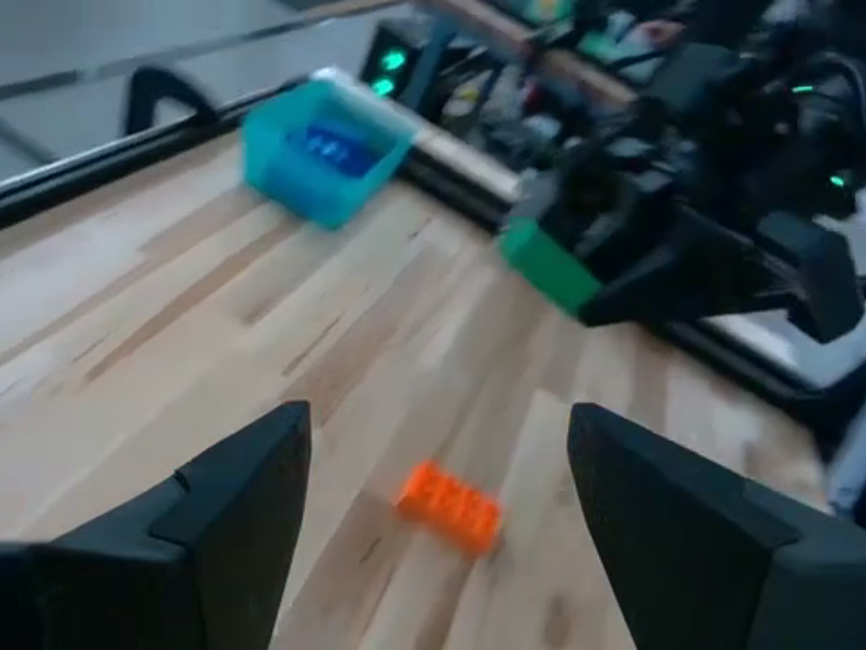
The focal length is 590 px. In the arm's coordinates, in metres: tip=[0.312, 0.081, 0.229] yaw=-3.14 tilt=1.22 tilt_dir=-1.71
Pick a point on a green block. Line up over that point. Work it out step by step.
Green block: pixel (534, 255)
Where the gripper would land: below the picture
Gap right in the picture ≈ 0.092 m
Gap up in the picture ≈ 0.195 m
Picture right, in the arm's axes = (cos(yaw), sin(yaw)) = (cos(-3.14), sin(-3.14)) = (-1.000, -0.002)
Picture up, in the arm's axes = (-sin(yaw), cos(yaw)) = (0.002, -1.000)
Move = gap right * picture right + gap up * picture up = 0.092 * (-1.000, -0.002) + 0.195 * (0.002, -1.000) = (-0.092, -0.195) m
Goal = tip + move = (0.312, 0.081) + (-0.092, -0.195) = (0.220, -0.114) m
Length of the move = sqrt((-0.092)^2 + (-0.195)^2) = 0.216 m
Already lined up (within 0.02 m)? 0.216 >= 0.02, so no
